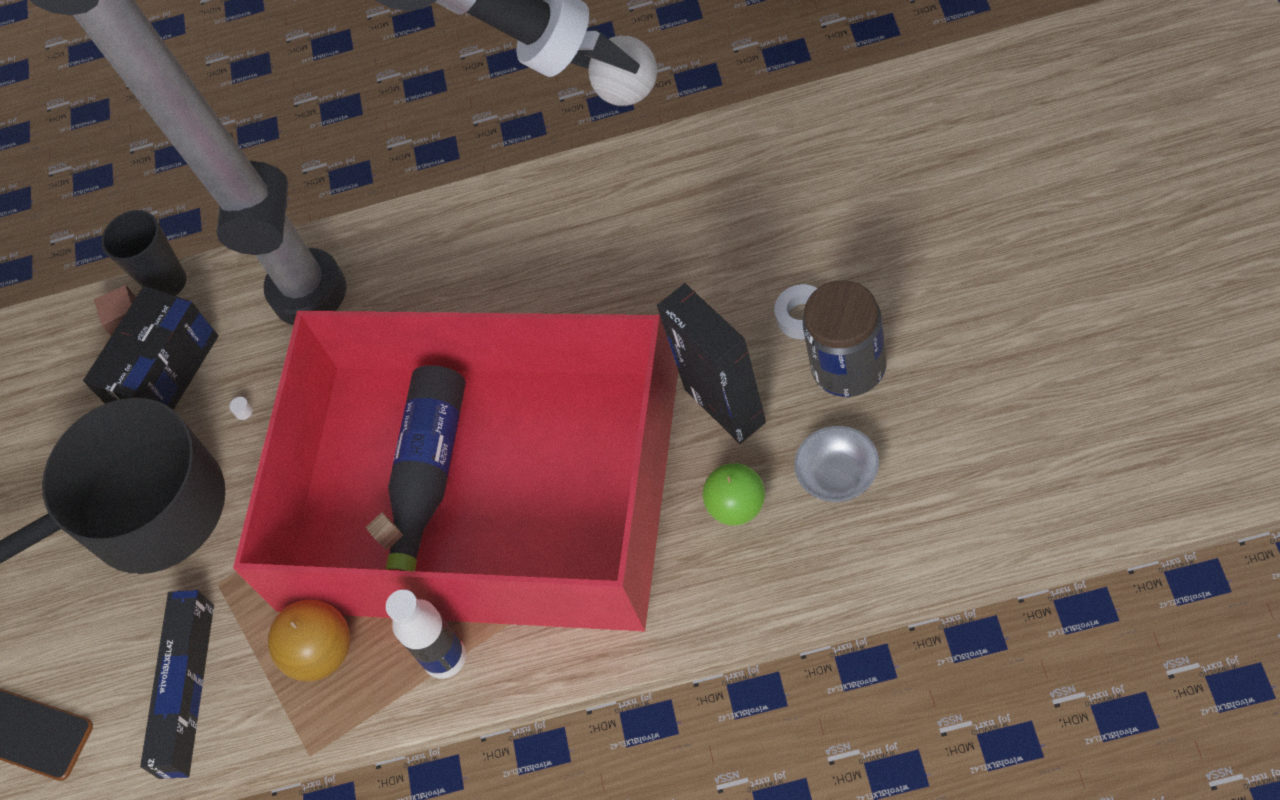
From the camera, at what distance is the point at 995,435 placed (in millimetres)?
1733

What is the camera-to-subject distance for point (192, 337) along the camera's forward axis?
192.8 cm

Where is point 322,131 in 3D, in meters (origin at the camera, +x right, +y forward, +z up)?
(-0.612, 3.251, 0.518)

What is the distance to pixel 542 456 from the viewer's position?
181.5cm

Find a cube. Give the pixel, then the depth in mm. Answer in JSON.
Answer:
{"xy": [384, 531], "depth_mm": 1731}

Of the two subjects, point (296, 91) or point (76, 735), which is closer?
point (76, 735)

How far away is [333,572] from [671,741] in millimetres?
1013

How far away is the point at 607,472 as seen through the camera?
179.1 cm

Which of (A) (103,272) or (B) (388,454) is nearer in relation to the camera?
(B) (388,454)

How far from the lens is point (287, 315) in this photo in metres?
1.937

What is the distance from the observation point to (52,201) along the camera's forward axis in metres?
3.292

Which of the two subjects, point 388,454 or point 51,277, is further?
point 51,277

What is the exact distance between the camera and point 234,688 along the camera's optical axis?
5.756ft

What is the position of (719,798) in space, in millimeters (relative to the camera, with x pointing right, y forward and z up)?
(118, 2492, -589)

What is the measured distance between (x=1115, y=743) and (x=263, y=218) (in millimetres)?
1433

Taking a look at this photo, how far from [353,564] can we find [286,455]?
136 mm

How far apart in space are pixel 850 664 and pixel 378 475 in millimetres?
987

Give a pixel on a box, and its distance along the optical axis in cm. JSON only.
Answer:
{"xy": [712, 362], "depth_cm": 164.1}

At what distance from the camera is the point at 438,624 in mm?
1638
